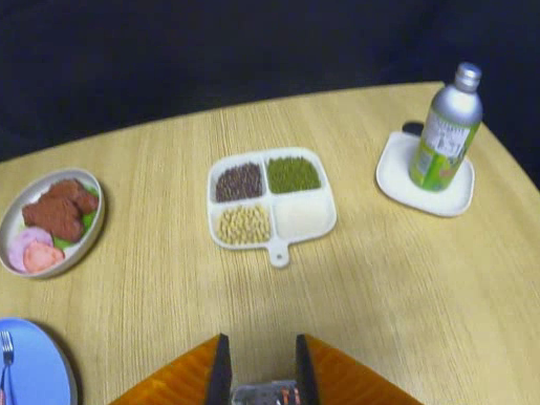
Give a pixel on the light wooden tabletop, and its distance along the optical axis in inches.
423,294, 13 in

